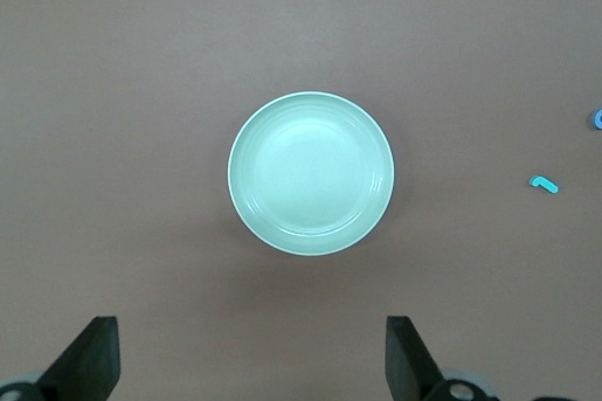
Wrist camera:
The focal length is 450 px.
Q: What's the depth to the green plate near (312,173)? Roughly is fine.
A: 22 inches
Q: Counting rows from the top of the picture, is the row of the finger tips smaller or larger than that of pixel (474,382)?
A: smaller
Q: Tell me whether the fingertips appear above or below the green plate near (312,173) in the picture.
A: below
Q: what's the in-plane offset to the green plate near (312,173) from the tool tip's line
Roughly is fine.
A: 2 inches to the right / 0 inches up
